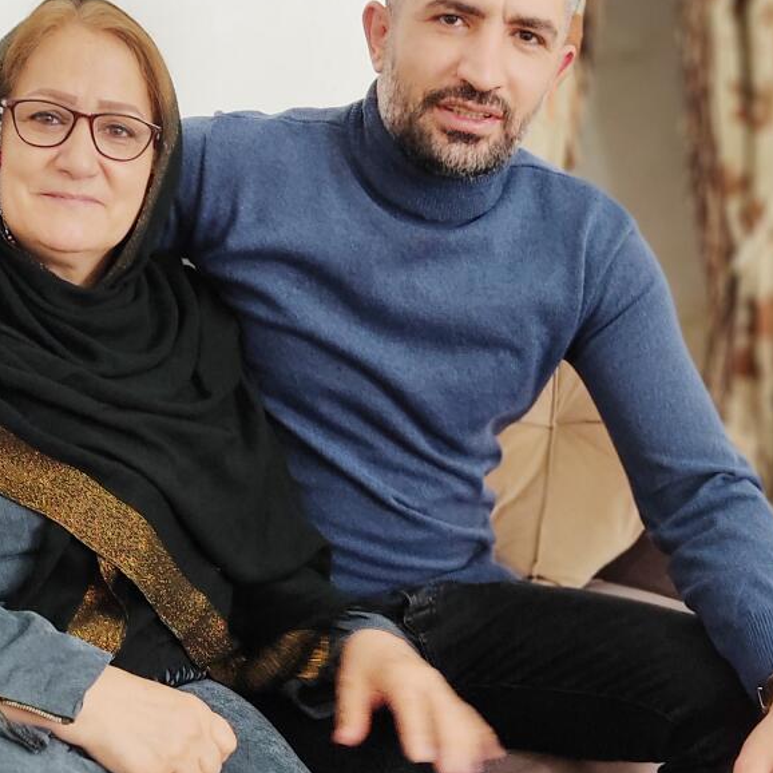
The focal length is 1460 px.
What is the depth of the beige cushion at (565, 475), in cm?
203.3
